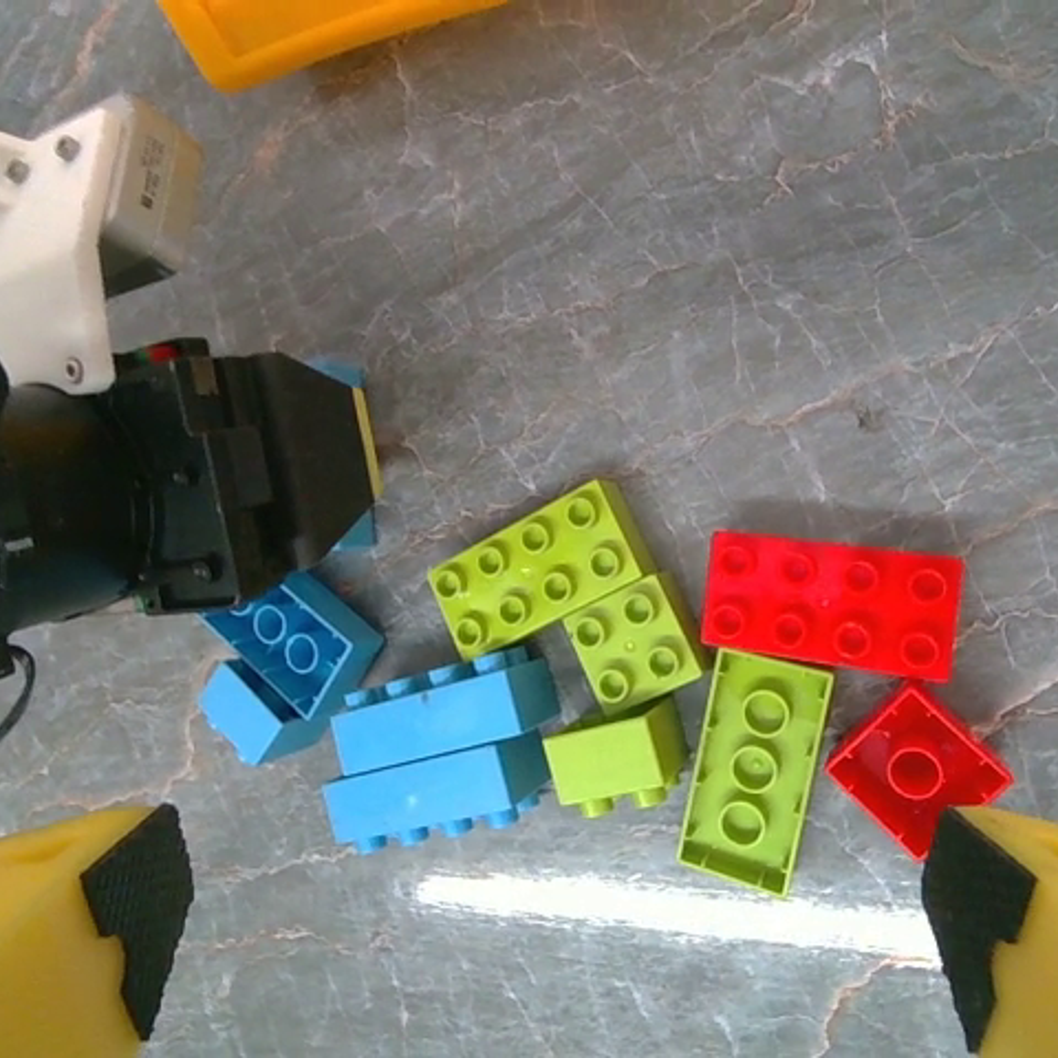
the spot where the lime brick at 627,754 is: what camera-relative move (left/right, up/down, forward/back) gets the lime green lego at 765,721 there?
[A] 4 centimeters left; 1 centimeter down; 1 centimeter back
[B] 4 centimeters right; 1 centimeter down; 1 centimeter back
A

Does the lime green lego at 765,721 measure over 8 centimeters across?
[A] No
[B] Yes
A

